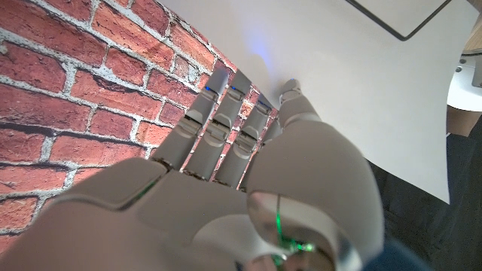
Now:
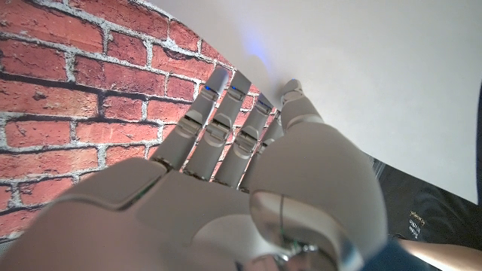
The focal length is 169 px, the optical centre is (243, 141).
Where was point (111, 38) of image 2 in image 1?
[3, 50]
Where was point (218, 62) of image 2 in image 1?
[167, 100]
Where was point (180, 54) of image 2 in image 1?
[117, 85]
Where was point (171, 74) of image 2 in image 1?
[100, 107]
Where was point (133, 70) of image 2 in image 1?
[37, 96]
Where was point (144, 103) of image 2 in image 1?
[48, 139]
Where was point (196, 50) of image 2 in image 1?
[140, 84]
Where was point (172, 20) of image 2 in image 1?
[112, 47]
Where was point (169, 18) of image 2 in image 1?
[109, 44]
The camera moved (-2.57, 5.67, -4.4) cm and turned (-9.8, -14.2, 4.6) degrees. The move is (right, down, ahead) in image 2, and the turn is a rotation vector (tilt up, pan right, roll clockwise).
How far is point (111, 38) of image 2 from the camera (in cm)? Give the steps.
Same point in image 1: (3, 50)
Lens distortion: small, but non-square pixels can throw off triangulation
Estimated depth: about 38.7 cm
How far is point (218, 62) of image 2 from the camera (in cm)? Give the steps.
Same point in image 1: (167, 100)
Lens distortion: small, but non-square pixels can throw off triangulation
Estimated depth: about 57.5 cm
